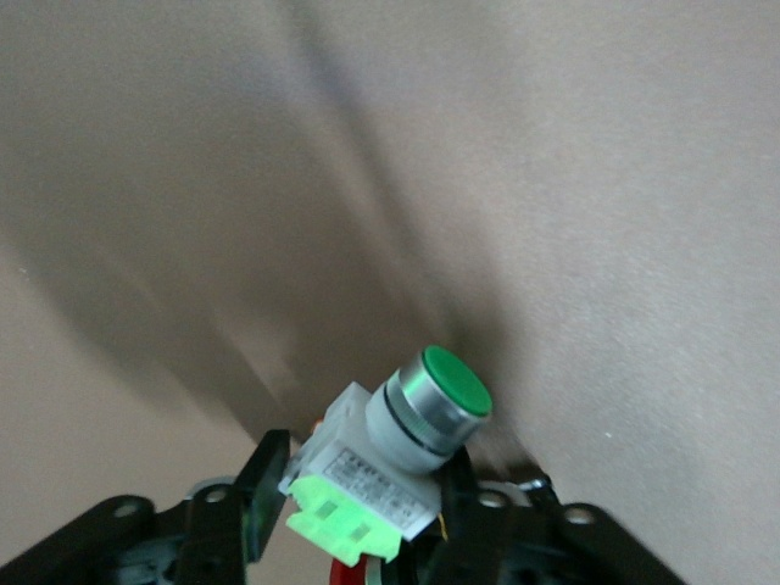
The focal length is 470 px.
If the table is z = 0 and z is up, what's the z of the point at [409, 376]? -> ~15 mm
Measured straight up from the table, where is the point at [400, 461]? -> ~22 mm
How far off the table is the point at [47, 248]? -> ~0 mm
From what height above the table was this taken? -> ~124 mm
